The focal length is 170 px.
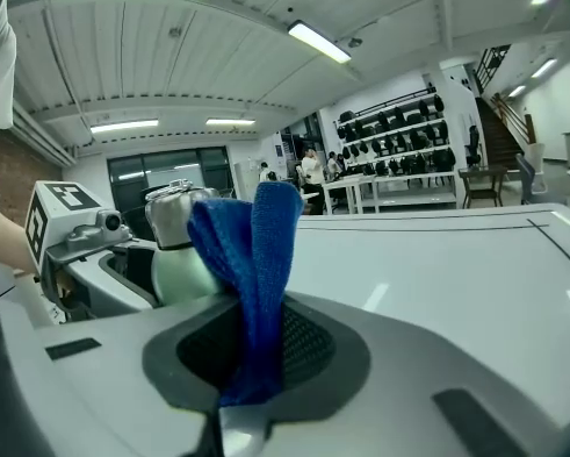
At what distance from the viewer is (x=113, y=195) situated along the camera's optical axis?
3076mm

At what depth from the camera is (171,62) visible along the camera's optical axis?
1377 mm

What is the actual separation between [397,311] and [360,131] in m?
3.558

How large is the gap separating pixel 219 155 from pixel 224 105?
204.8cm

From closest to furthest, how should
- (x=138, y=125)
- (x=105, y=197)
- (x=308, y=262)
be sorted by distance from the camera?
(x=308, y=262)
(x=138, y=125)
(x=105, y=197)

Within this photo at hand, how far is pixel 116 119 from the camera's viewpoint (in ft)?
6.452

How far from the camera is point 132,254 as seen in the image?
14.2 centimetres

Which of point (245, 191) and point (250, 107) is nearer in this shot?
point (250, 107)

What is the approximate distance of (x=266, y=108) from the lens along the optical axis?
3.533m

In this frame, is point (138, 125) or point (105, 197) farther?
point (105, 197)

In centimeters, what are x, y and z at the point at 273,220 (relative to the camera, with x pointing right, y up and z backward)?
(-0.5, 0.4, -8.0)

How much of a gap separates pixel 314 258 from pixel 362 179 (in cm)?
243.3

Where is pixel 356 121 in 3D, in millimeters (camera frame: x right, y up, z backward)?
(1399, 1946, -2826)

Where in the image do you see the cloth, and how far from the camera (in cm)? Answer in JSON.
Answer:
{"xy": [252, 285], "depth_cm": 8.3}

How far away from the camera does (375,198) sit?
9.139 feet

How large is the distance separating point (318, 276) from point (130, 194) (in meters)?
5.129

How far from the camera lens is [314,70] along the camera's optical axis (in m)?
2.440

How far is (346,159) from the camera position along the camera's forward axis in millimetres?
3329
